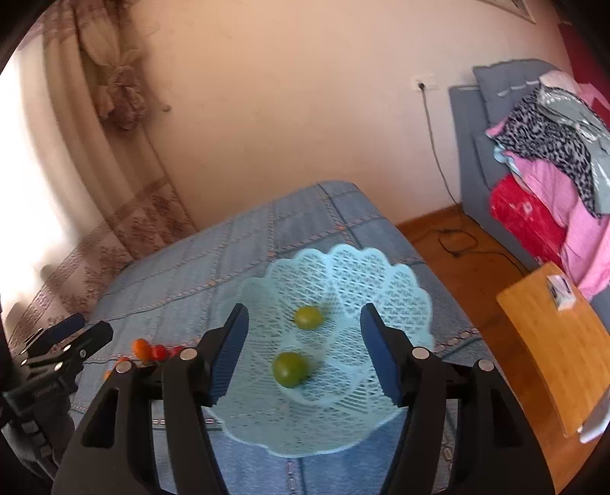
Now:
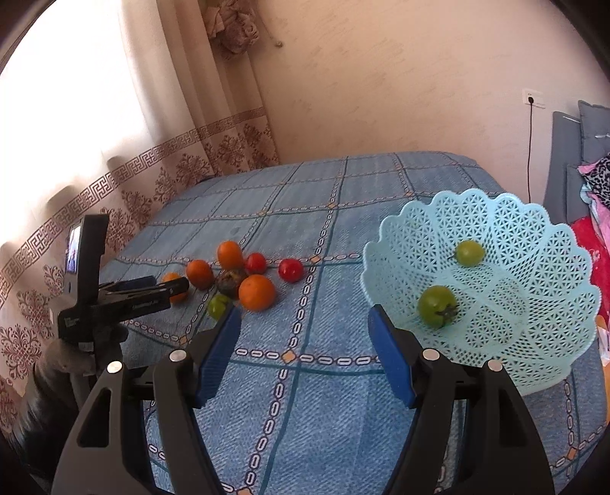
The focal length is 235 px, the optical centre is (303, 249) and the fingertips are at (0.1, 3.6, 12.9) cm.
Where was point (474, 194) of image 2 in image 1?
[307, 254]
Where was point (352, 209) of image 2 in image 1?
[226, 283]
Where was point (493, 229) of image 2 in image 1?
[334, 282]
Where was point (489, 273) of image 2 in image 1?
[331, 327]
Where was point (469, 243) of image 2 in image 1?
[305, 308]
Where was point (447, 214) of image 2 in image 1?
[285, 280]
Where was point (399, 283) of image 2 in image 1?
[243, 354]
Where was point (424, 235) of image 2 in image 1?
[264, 305]
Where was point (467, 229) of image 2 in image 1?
[307, 287]
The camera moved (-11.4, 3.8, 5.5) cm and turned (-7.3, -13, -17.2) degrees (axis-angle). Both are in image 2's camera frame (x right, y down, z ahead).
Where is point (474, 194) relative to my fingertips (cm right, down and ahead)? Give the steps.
Same point in image 1: (307, 254)
Lens distortion: too large to triangulate
Depth ≈ 18.5 cm
Right of the camera ≈ 17.1 cm
Down from the camera ≈ -5.5 cm
From the fingertips = (right, down, depth) - fingertips = (17.1, -5.5, 18.5) - (0.1, 3.6, 12.9) = (17.0, -9.1, 5.6) cm
If I closed now, would that point be between the fingertips? no
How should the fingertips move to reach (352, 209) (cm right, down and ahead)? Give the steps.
Same point in image 1: (226, 283)
Lens distortion: too large to triangulate
Depth ≈ 31.7 cm
Right of the camera = (x - centre x) · depth / focal length = (352 - 303) · 31.7 / 235 = 6.6 cm
Down from the camera = (y - centre y) · depth / focal length = (209 - 249) · 31.7 / 235 = -5.4 cm
From the fingertips = (right, down, depth) - fingertips = (6.6, -5.4, 31.7) - (0.1, 3.6, 12.9) = (6.5, -9.0, 18.8) cm
If I closed now, would that point be between the fingertips? no
